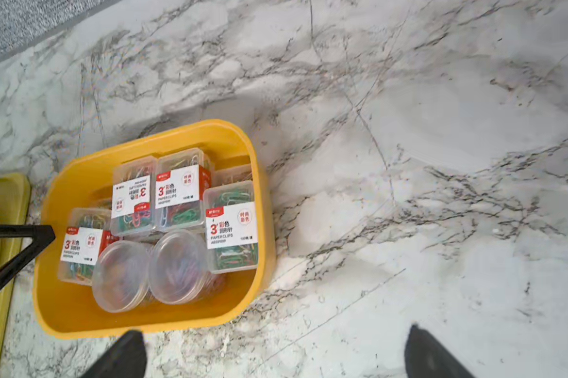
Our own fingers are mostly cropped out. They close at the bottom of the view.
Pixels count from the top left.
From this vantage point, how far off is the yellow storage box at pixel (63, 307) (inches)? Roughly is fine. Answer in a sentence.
The depth at the yellow storage box at pixel (63, 307) is 13 inches.
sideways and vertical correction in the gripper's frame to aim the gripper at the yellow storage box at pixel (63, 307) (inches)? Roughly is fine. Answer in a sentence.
It's 8 inches to the left and 7 inches down in the gripper's frame.
